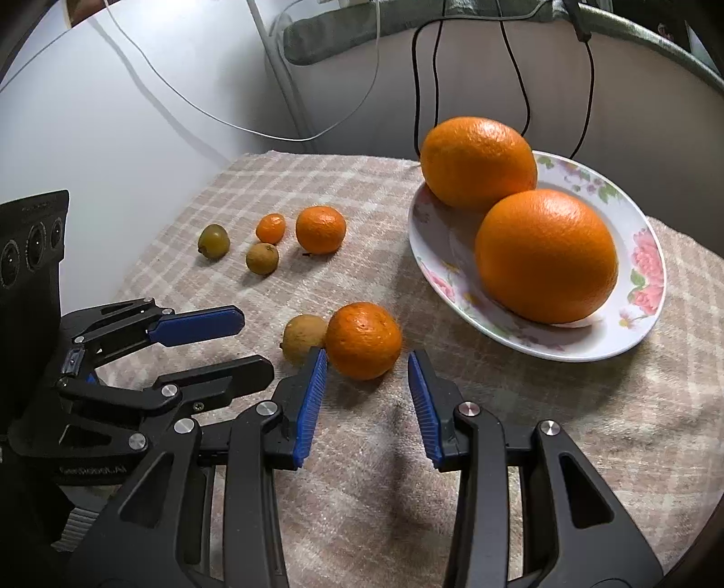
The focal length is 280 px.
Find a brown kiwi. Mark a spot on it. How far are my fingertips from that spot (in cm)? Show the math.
Where the fingertips would meet: at (366, 362), depth ~ 12.9 cm
Brown kiwi: at (302, 338), depth ~ 14.3 cm
Ahead = object depth - fingertip depth = 14.3 - 12.9 = 1.4 cm
Right of the fingertips ~ -3.4 cm
Down from the fingertips ~ -0.9 cm
Distance = sqrt(ahead**2 + right**2 + down**2) = sqrt(1.4**2 + (-3.4)**2 + (-0.9)**2) = 3.8 cm
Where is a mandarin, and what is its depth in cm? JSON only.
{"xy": [362, 339], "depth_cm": 12.1}
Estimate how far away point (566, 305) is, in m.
0.10
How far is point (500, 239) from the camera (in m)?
0.11
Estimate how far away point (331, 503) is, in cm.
10.3
